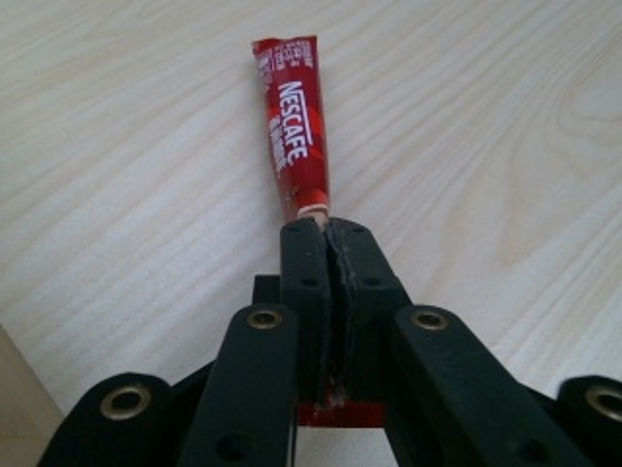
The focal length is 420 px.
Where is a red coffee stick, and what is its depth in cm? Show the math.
Pixel: (286, 55)
Opposite edges: (269, 135), (323, 130)
Size in pixels = sqrt((323 - 269)**2 + (135 - 130)**2) = 54 px
Physical size ~ 1.9 cm
Distance = focal length * physical size / size in pixels = 420 * 1.9 / 54 = 14.8 cm
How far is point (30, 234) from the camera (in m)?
0.138
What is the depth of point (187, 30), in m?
0.191
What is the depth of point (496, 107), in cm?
18.2
